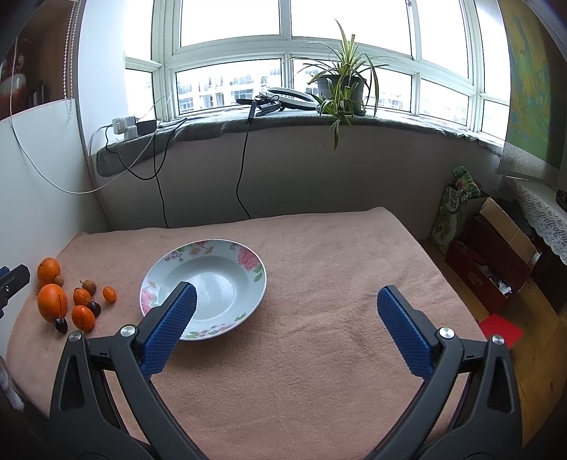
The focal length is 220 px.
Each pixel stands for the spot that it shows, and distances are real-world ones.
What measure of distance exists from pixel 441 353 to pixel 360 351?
0.589ft

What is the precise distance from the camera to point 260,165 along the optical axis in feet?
1.715

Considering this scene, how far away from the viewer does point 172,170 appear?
1.628ft

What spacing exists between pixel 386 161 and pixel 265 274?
19.39 inches

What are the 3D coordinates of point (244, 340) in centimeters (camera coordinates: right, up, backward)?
(-4.6, -13.3, -22.1)

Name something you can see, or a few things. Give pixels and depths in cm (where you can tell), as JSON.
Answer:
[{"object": "potted plant", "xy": [342, 84]}, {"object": "pink towel", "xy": [319, 354], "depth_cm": 20.3}, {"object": "floral plate", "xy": [212, 247], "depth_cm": 33.1}]

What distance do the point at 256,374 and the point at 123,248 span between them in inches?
14.73

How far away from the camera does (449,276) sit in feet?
1.908

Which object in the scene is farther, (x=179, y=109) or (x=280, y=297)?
(x=179, y=109)

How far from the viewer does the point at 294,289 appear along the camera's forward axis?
0.288 metres

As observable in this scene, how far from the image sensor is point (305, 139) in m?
0.507

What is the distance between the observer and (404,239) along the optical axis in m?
0.364

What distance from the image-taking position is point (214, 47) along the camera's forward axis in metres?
0.867

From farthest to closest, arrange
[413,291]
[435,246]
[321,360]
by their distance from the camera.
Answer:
[435,246] → [413,291] → [321,360]

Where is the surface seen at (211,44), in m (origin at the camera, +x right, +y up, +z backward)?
(-0.409, 0.999, -0.850)

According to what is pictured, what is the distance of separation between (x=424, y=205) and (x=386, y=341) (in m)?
0.628

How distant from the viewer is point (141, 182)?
0.501 meters

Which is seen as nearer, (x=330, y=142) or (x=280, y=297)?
(x=280, y=297)
